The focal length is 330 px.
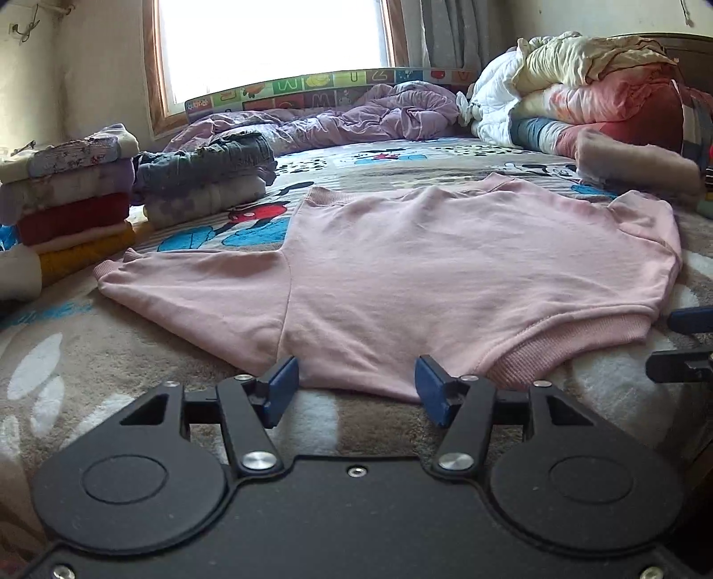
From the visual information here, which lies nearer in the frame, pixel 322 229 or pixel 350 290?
pixel 350 290

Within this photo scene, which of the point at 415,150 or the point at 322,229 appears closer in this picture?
the point at 322,229

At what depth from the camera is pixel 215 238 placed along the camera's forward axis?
35.4 centimetres

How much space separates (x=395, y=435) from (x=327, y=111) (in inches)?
66.49

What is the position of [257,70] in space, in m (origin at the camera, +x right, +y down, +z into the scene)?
(-0.584, -1.257, 1.565)

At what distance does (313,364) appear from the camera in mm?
153

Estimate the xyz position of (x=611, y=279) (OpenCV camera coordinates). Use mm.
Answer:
(192, -5, 197)

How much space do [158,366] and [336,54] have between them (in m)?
2.008

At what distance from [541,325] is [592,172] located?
45.7 cm

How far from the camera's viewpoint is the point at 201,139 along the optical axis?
54.88 inches

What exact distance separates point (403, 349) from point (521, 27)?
2.239 meters

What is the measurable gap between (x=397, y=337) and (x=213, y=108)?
6.224 feet

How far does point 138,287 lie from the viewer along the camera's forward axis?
22.7 centimetres

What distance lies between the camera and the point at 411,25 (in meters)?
1.457

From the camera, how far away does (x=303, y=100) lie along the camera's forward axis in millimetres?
1608

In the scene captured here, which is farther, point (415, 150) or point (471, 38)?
point (471, 38)

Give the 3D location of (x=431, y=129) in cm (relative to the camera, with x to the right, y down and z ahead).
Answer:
(33.0, -70.3, 134.2)

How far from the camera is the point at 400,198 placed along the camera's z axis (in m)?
0.382

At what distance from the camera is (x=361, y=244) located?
281 mm

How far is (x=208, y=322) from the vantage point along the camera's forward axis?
0.180m

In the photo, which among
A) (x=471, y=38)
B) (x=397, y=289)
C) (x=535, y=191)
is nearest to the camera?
(x=397, y=289)

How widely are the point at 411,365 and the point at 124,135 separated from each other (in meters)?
0.478

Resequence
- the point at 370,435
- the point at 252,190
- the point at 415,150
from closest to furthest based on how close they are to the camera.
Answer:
the point at 370,435, the point at 252,190, the point at 415,150
